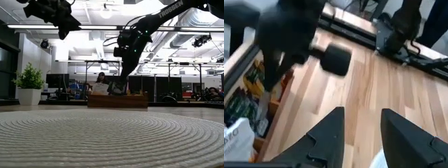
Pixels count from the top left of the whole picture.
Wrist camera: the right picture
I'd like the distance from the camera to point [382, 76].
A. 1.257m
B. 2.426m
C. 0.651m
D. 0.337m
C. 0.651m
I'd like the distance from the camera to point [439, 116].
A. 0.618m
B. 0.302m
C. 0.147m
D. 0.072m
A. 0.618m
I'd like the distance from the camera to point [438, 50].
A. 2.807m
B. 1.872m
A. 2.807m
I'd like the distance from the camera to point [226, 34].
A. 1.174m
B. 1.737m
B. 1.737m
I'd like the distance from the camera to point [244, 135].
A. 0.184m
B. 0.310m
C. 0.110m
B. 0.310m
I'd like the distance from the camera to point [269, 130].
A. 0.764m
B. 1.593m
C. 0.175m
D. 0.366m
D. 0.366m
